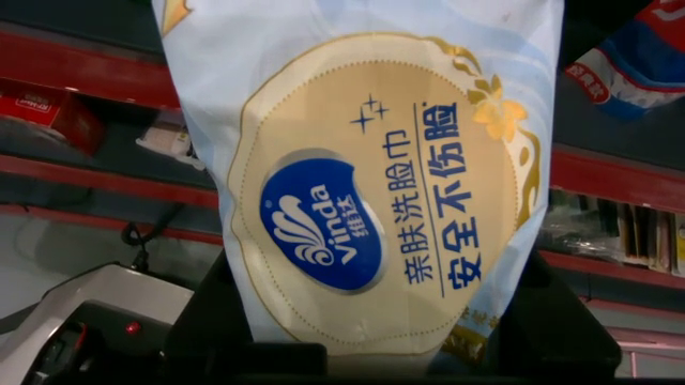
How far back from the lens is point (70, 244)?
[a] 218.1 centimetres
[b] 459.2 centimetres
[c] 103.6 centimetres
[c] 103.6 centimetres
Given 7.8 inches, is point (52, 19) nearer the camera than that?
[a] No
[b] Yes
[a] No
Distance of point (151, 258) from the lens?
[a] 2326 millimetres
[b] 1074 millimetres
[b] 1074 millimetres
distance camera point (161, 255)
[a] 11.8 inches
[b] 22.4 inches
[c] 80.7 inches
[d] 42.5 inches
[d] 42.5 inches
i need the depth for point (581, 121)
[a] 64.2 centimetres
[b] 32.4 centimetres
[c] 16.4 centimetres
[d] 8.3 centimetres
[b] 32.4 centimetres
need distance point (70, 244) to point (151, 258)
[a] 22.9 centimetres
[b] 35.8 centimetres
[a] 22.9 centimetres
